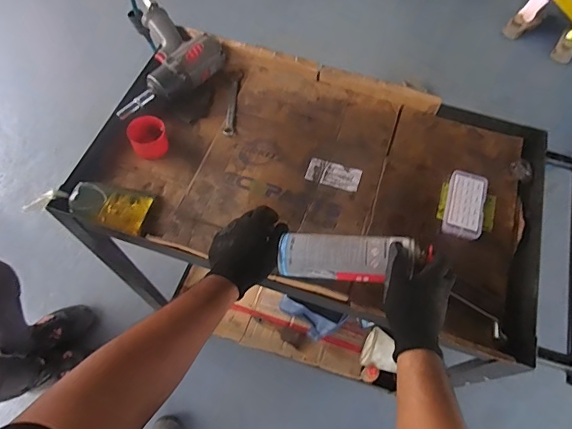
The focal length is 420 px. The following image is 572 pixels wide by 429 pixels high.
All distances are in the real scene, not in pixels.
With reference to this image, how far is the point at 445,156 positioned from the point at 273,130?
0.346 meters

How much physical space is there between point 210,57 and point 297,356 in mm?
958

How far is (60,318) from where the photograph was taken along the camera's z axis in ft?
4.772

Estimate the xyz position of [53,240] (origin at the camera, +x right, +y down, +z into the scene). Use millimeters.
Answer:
(-893, 100, 1658)

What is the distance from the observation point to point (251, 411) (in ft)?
4.483

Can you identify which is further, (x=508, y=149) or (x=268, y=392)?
(x=268, y=392)

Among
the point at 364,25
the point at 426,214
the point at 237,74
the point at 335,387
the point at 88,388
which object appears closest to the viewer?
the point at 88,388

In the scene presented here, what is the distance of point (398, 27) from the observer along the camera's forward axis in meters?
2.359

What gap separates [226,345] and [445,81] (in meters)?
1.597

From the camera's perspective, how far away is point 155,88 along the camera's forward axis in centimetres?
84.2

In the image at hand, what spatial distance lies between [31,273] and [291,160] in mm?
1281

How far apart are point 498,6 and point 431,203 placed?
2.056 m

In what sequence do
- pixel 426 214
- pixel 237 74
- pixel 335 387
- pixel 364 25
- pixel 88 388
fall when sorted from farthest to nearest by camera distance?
pixel 364 25 > pixel 335 387 > pixel 237 74 > pixel 426 214 > pixel 88 388

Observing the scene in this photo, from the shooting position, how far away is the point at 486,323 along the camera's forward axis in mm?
659

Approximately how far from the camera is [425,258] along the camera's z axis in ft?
1.929

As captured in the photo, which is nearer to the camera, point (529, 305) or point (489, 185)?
point (529, 305)

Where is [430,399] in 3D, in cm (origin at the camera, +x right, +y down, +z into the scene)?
(15.0, 19.1, 42.6)

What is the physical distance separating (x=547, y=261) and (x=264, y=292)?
956 millimetres

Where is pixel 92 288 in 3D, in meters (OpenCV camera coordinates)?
(-0.722, 0.274, 1.599)

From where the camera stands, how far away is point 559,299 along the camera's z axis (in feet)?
2.221

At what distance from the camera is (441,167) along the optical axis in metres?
0.802

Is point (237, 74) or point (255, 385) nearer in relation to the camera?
point (237, 74)

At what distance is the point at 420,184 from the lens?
0.782 metres
